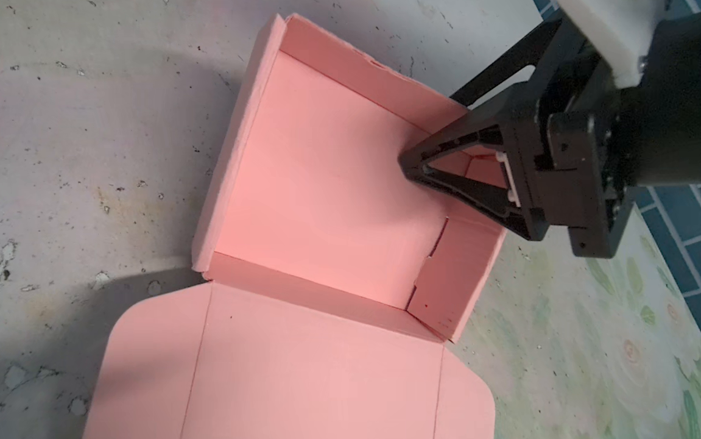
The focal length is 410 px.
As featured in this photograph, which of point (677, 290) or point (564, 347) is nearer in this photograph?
point (564, 347)

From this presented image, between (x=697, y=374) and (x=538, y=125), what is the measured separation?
0.532 meters

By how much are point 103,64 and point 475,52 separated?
0.417 m

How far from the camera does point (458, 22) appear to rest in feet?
1.731

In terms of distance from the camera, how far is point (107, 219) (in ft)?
0.604

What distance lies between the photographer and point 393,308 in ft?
0.823

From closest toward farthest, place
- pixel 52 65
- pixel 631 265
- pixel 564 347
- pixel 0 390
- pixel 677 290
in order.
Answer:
pixel 0 390 < pixel 52 65 < pixel 564 347 < pixel 631 265 < pixel 677 290

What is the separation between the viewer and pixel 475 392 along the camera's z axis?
223 millimetres

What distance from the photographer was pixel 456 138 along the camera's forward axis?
0.684 feet

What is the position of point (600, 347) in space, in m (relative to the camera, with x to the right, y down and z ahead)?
(0.233, 0.117, 0.415)

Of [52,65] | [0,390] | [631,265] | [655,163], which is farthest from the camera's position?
[631,265]

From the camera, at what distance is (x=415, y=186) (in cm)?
25.5

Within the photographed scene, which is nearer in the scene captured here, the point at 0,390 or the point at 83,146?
the point at 0,390

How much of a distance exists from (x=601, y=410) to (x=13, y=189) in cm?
45.3

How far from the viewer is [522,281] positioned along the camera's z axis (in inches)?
15.05

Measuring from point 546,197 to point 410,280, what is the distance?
0.330 feet

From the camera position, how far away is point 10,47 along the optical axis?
0.192 metres

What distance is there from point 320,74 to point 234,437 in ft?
0.555

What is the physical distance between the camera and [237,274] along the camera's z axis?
18.1cm

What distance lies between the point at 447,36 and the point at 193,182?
1.205 feet

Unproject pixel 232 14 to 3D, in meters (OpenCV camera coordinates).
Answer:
(-0.086, -0.133, 0.299)

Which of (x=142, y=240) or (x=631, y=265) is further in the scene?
(x=631, y=265)

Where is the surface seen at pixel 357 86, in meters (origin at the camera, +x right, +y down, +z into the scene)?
(0.001, -0.063, 0.228)
